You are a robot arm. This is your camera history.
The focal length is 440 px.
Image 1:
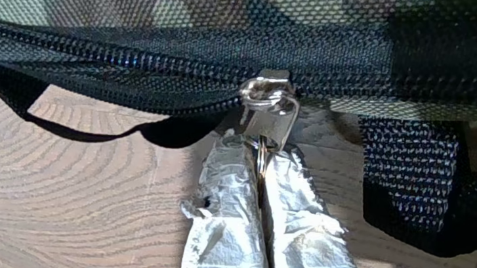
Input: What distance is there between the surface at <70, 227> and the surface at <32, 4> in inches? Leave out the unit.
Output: 10.7
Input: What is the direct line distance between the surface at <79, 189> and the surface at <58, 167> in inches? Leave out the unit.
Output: 1.1
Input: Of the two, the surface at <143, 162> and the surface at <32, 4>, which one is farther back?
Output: surface at <143, 162>
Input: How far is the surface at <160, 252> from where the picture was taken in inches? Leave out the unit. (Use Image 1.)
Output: 12.0
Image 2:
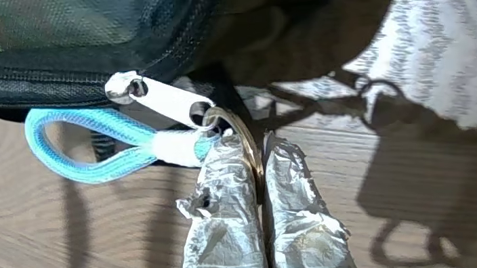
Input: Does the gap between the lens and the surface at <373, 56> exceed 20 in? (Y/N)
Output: N
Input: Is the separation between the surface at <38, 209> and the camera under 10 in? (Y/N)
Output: N
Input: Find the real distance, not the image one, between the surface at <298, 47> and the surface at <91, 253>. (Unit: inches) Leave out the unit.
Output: 9.8
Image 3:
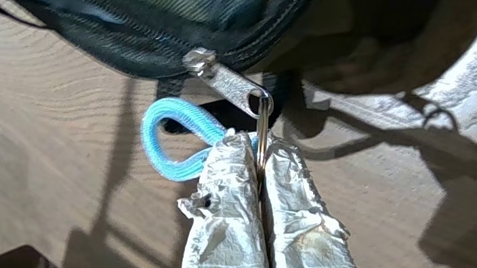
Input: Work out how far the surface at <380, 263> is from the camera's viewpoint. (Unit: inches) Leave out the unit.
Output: 11.4
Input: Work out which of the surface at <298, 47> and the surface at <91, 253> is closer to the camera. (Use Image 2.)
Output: surface at <298, 47>
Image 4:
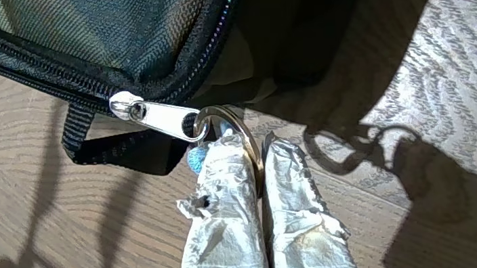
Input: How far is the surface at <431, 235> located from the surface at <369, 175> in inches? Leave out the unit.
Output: 1.9
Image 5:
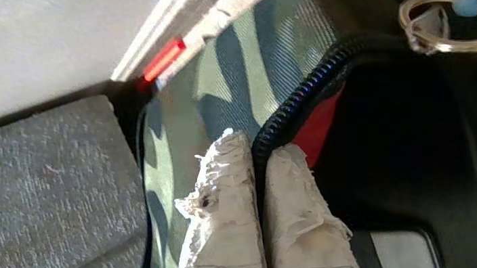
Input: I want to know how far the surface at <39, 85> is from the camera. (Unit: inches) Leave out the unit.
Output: 22.8
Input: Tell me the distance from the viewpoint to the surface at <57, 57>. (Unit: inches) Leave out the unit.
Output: 20.0
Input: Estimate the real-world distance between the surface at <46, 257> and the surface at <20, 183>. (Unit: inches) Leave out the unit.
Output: 4.6
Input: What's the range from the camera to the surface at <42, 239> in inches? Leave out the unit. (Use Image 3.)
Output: 19.6
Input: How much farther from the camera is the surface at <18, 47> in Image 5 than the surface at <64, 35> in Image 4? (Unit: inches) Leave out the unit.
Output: 10.8
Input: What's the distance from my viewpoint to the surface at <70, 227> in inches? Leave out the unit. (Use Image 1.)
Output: 13.5
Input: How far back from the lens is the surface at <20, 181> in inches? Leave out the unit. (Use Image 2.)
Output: 15.1
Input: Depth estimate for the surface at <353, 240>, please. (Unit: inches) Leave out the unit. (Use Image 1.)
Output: 9.4
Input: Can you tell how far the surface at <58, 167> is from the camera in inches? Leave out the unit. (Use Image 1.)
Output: 13.4
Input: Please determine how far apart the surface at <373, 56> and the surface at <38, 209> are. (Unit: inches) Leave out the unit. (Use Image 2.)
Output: 12.1
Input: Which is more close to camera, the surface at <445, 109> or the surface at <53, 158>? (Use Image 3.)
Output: surface at <445, 109>
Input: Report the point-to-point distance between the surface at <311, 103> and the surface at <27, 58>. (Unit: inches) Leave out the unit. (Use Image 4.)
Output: 6.8
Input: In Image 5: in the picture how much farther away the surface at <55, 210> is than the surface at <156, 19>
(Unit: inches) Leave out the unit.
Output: 5.2
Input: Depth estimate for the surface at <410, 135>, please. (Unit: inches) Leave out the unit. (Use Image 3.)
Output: 10.6
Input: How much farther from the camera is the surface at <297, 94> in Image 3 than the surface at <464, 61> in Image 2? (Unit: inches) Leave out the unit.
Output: 2.8
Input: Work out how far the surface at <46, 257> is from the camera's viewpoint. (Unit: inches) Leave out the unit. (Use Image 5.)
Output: 24.8
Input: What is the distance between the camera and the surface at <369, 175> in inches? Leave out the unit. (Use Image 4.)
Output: 10.5
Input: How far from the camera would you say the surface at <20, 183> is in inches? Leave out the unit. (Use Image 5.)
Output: 25.0
